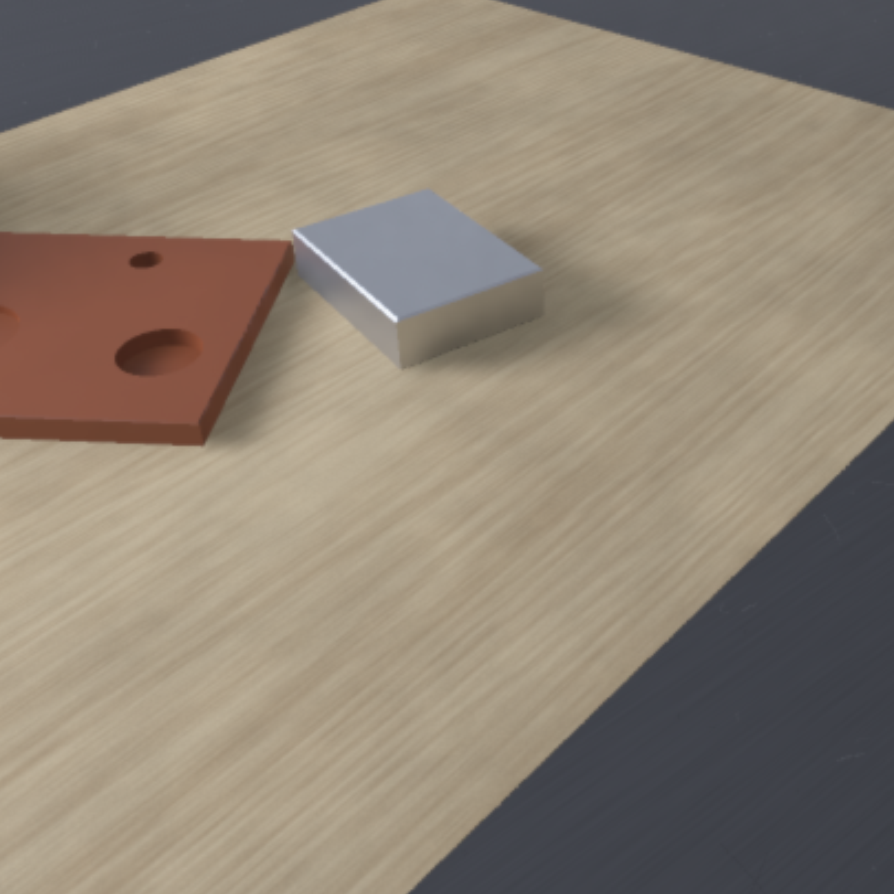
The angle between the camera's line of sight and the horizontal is 38 deg.
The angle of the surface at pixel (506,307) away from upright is 0 deg.
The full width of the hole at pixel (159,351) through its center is 3 cm.
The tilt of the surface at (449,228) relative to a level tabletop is 0 deg.
